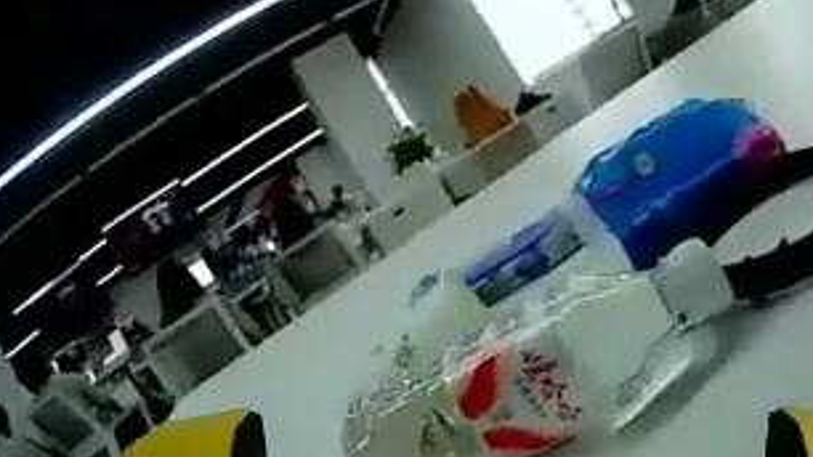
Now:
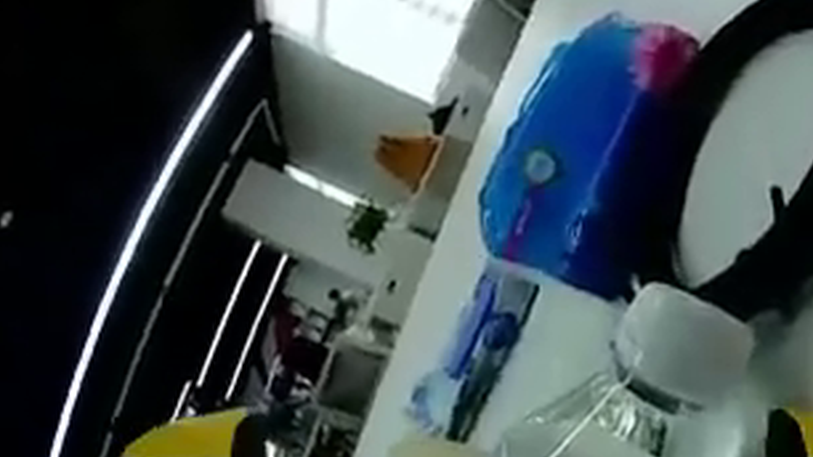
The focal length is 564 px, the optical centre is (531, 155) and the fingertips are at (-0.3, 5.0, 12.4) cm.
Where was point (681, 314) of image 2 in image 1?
[705, 260]
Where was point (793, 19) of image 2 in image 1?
out of view
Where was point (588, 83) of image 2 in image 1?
[704, 133]
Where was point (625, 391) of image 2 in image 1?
[656, 284]
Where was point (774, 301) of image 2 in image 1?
[751, 295]
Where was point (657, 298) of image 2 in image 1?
[695, 246]
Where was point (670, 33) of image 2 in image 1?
[773, 134]
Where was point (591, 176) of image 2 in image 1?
[672, 188]
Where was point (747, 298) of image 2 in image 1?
[738, 285]
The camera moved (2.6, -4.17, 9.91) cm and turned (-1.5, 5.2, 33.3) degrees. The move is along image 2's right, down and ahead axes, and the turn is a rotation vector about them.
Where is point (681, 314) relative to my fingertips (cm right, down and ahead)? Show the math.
In image 1: (705, 260)
Lens distortion: small
With the camera's turn undone = (705, 260) rotated by (1.5, -5.2, -33.3) degrees = (677, 148)
Shift in y = 148 - 314 = -166 px
Pixels from centre = 148 - 155 = -7 px
Depth = (focal length * move down - pixels from centre * move ahead) / shift = (564 * (-4.17) - (-7) * 9.91) / (-166) = (-2351.88 - (-69.37)) / (-166) = -2282.51 / (-166) = 13.8 cm
Right of the camera ≈ 3.8 cm
Down from the camera ≈ 4.1 cm
From the fingertips = (right, down, depth) - fingertips = (3.8, 4.1, 13.8) - (-0.3, 5.0, 12.4) = (4.1, -0.9, 1.4) cm
Between the fingers? maybe
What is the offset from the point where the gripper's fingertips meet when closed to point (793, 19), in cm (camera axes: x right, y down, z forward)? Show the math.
In image 1: out of view, so can't triangulate
Depth by eye ≈ 19.5 cm
Right of the camera ≈ 10.0 cm
Down from the camera ≈ -5.2 cm
From the fingertips = (right, down, depth) - fingertips = (10.0, -5.2, 19.5) - (-0.3, 5.0, 12.4) = (10.3, -10.2, 7.1) cm
Between the fingers? no
